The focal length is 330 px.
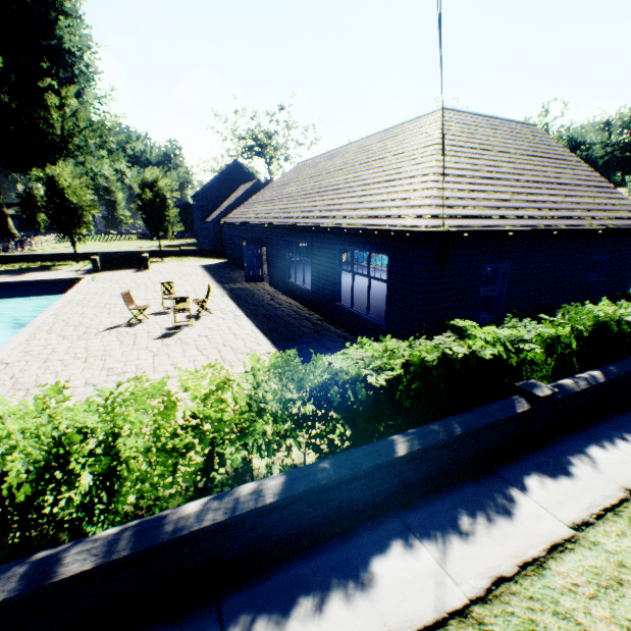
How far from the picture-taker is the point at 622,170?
65802mm

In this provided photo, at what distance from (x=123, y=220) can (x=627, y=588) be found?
9378 cm

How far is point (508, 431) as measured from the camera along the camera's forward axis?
5226mm

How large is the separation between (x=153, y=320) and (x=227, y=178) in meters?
37.0

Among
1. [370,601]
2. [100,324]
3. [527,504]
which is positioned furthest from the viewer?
[100,324]

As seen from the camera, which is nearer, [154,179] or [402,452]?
[402,452]

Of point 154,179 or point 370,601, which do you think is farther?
point 154,179

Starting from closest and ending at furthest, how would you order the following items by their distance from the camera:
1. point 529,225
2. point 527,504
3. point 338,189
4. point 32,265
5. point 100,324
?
point 527,504
point 529,225
point 100,324
point 338,189
point 32,265

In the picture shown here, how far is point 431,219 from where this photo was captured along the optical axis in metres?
7.31

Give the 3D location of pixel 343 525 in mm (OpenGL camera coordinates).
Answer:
(338, -2560, -3984)

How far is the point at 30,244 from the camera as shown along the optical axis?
40196mm

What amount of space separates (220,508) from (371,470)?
1.83m

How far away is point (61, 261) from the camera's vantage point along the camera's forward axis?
28.9 meters

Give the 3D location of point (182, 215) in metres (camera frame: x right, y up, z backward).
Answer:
(-25.27, 19.11, -62.37)

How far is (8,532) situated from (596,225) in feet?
45.9

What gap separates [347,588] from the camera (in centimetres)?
331

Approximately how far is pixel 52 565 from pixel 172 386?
480cm

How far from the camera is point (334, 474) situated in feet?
12.7

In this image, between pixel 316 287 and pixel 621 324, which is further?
pixel 316 287

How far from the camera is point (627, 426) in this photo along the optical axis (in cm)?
590

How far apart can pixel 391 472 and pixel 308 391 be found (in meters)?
1.52

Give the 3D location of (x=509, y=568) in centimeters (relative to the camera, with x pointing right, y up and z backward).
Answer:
(208, -272, -350)

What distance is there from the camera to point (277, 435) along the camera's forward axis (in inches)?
181
